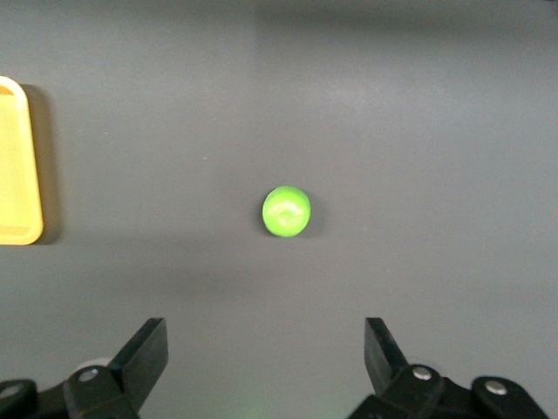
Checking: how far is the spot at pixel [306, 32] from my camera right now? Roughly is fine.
52 centimeters
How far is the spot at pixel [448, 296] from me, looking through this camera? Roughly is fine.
60 centimeters
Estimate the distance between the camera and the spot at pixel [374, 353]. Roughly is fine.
13 centimeters
